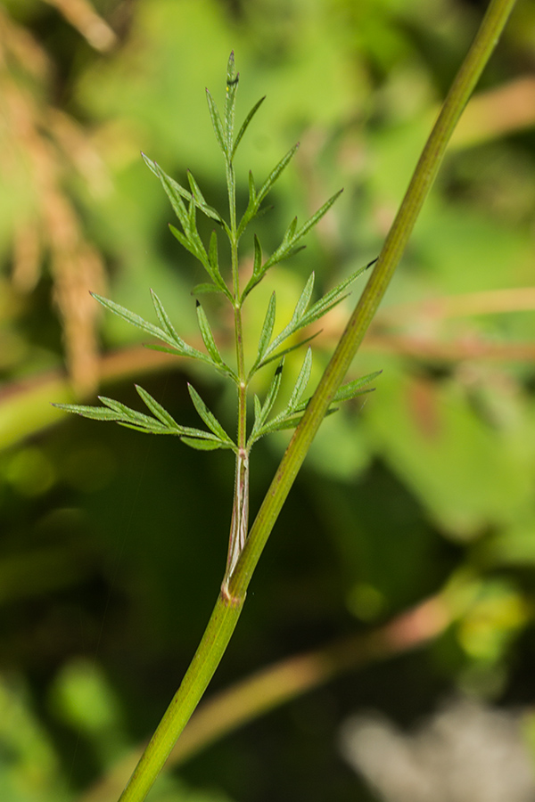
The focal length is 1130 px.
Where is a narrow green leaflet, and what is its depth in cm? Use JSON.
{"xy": [149, 421], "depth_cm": 15.3}
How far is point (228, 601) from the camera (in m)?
0.143
